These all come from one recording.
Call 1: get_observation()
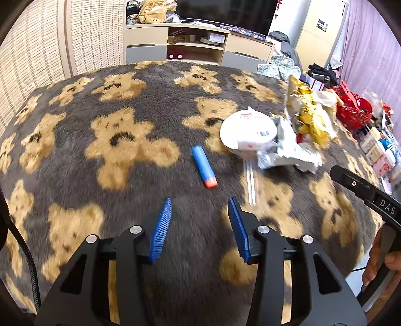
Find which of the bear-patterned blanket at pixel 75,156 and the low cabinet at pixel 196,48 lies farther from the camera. The low cabinet.
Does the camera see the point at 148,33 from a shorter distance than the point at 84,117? No.
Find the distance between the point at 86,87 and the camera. 0.239m.
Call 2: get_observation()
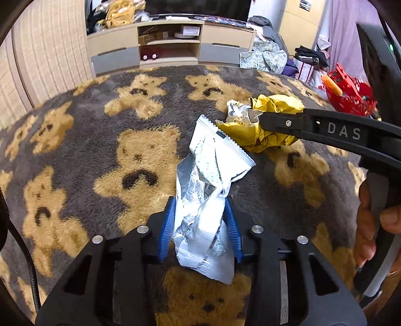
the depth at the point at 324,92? 0.377m.
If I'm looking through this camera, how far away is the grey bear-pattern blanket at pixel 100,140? 0.157m.
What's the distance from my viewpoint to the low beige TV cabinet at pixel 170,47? 1.080m.
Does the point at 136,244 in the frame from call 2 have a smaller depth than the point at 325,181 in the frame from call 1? Yes.
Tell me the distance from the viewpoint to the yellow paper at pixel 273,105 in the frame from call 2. 0.131m.
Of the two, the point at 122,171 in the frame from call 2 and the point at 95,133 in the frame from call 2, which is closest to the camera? The point at 122,171 in the frame from call 2.
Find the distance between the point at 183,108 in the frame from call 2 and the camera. 0.201m.
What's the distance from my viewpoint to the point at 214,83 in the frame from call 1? 0.293m.
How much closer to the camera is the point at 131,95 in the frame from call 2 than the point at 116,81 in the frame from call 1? 0.043m.
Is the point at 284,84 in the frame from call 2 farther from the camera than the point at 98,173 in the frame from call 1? Yes.
